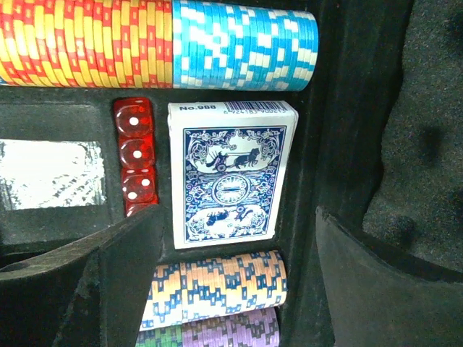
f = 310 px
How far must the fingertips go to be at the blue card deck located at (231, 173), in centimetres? The gap is 3.3 cm.
